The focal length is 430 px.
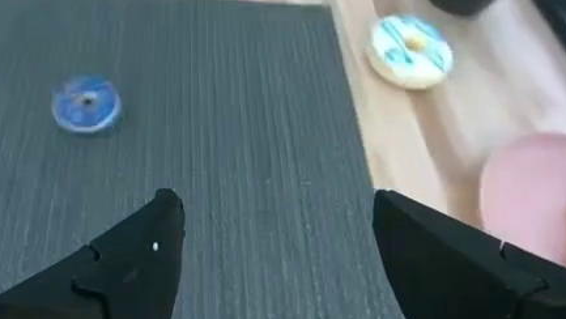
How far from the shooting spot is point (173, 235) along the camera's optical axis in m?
0.091

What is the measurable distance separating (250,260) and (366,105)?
186mm

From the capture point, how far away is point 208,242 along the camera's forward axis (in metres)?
0.303

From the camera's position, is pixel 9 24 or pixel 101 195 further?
pixel 9 24

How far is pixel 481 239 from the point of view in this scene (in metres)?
0.081

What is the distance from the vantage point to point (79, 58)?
13.72 inches

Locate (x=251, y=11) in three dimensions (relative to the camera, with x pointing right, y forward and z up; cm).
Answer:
(-3.3, 42.6, 15.2)

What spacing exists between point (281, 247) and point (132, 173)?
0.124 metres

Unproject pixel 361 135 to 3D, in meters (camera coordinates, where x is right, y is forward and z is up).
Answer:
(0.068, 0.383, 0.022)

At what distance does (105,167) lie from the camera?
30.8 centimetres

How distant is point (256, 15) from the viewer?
42.4 centimetres

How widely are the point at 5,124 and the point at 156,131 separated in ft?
0.376

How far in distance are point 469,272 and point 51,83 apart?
1.146 feet

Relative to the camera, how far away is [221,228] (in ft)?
1.018

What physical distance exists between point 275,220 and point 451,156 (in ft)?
0.589

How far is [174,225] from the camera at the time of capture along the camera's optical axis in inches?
3.62

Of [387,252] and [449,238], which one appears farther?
[387,252]

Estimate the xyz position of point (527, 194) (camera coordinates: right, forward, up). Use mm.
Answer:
(209, 389, -29)

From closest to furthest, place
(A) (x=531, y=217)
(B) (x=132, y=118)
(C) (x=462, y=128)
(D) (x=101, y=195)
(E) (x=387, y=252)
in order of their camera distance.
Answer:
(E) (x=387, y=252)
(D) (x=101, y=195)
(B) (x=132, y=118)
(A) (x=531, y=217)
(C) (x=462, y=128)

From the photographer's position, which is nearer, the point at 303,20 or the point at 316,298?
the point at 316,298

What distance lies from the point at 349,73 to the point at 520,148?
0.530 feet

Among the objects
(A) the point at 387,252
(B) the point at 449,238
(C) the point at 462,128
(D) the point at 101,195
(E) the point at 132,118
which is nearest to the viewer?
(B) the point at 449,238

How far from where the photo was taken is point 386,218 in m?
0.103
